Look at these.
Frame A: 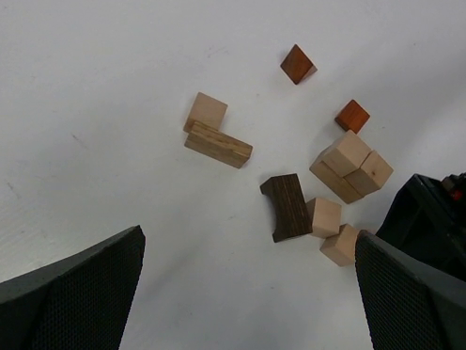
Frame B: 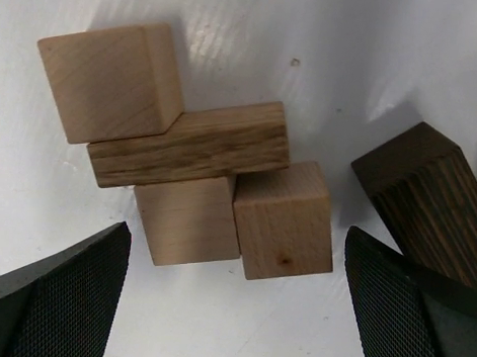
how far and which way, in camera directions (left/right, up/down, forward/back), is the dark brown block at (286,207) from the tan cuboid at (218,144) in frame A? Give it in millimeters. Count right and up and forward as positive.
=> (62, -58, 9)
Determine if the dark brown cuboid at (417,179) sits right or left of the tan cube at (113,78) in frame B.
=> right
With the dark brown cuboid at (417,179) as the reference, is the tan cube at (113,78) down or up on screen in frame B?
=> up
